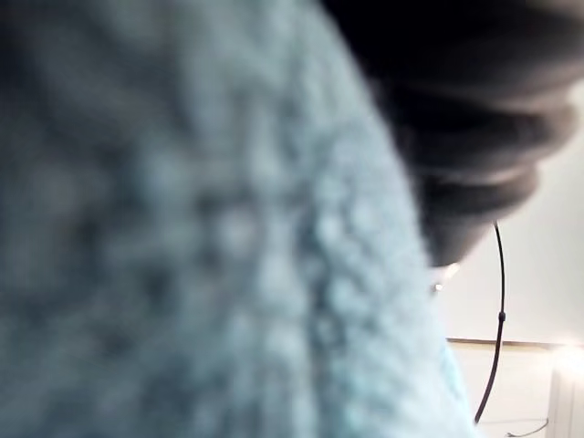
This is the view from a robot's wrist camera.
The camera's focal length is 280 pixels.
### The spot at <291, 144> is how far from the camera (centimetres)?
7.8 centimetres

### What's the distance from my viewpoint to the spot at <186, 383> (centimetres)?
5.4 centimetres

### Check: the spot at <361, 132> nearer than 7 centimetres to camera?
Nope

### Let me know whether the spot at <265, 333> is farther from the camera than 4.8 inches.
Nope

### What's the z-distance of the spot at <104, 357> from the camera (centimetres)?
4.9 centimetres

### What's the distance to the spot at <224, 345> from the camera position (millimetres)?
60 millimetres

